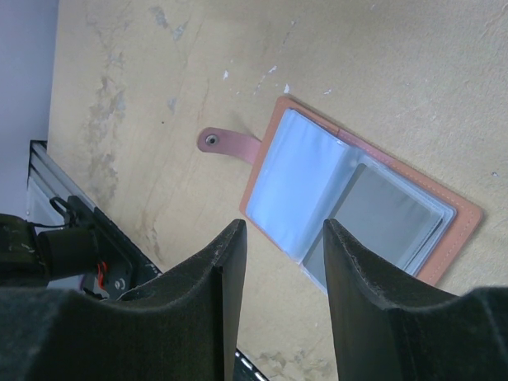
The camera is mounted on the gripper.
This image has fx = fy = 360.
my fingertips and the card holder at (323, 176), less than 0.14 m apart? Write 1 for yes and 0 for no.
1
